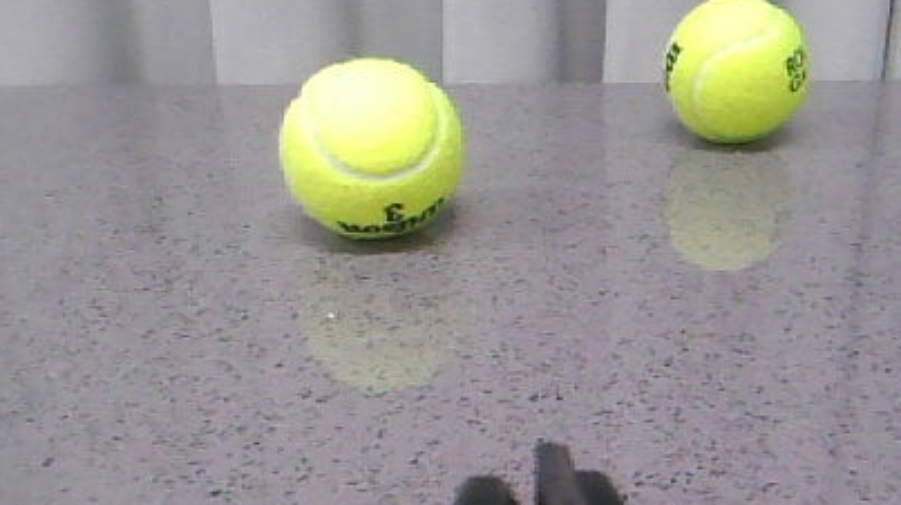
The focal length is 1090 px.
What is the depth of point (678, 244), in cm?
41.0
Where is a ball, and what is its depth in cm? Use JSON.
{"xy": [372, 146], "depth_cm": 38.4}
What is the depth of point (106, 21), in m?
0.652
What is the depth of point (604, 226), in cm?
42.8
